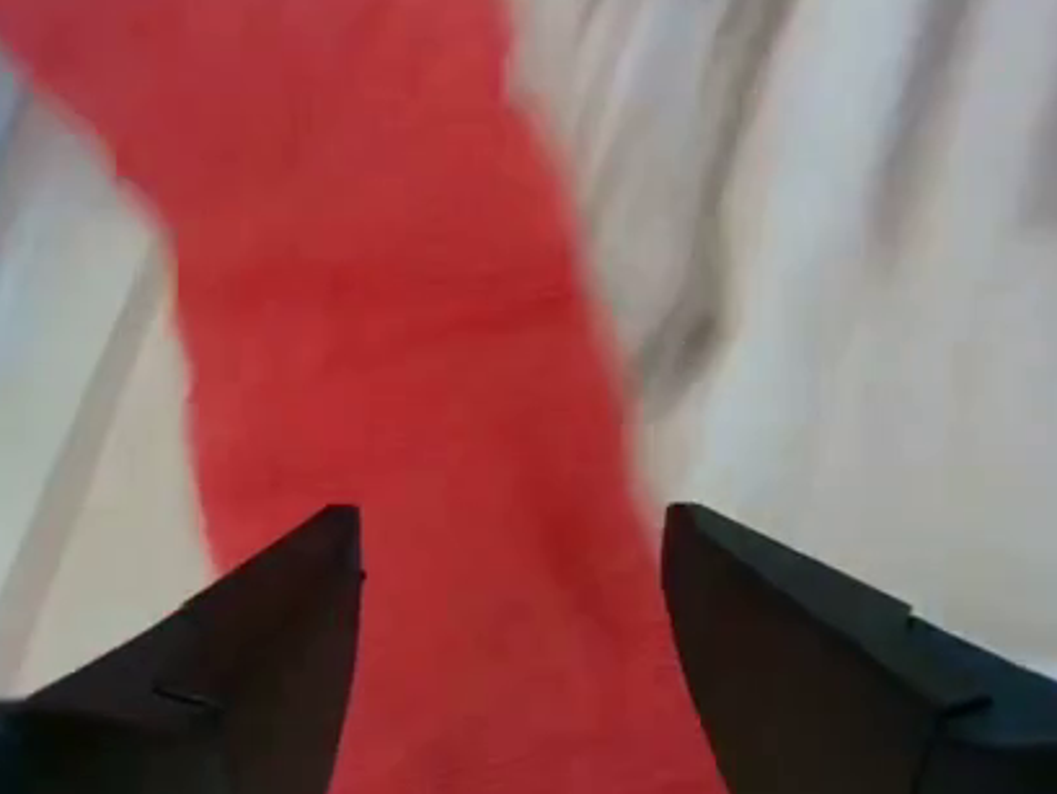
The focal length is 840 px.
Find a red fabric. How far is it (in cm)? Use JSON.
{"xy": [270, 55], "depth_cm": 21.4}
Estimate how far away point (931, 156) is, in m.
0.166
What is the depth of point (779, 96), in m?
0.178
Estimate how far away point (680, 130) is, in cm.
18.3
